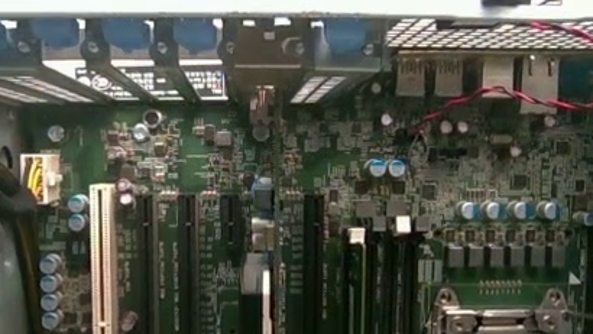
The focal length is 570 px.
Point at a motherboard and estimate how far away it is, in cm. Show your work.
Location: (381, 239)
Endpoints: (40, 252), (591, 282)
Size in pixels = sqrt((591 - 40)**2 + (282 - 252)**2) = 552 px
True size ~ 27.7 cm
Depth = focal length * true size / size in pixels = 570 * 27.7 / 552 = 28.6 cm
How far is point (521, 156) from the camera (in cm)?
28.1
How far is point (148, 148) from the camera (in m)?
0.279
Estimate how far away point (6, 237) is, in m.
0.262
